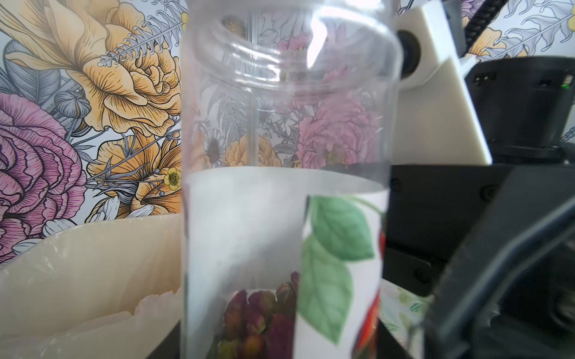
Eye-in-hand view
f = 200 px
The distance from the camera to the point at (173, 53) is 55.8 centimeters.
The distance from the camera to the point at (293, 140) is 7.8 centimeters.
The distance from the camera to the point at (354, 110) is 7.4 centimeters.
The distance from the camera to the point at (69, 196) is 41.9 centimeters.
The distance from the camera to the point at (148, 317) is 18.2 centimeters.
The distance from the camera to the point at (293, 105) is 7.6 centimeters.
